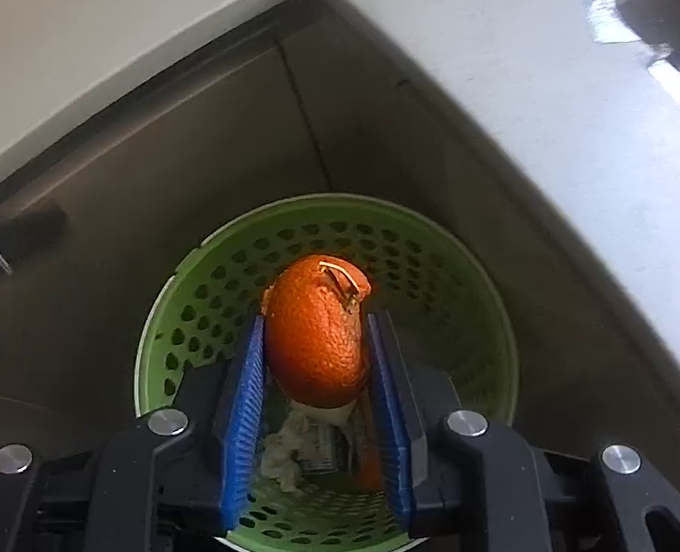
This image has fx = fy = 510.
Measured from the camera, the spot at (140, 465) is 3 in away.
Measured from the camera, the spot at (221, 409) is 3 in away.
Measured from the camera, the spot at (436, 443) is 3 in away.
Measured from the camera, the spot at (436, 286) is 16 in away.
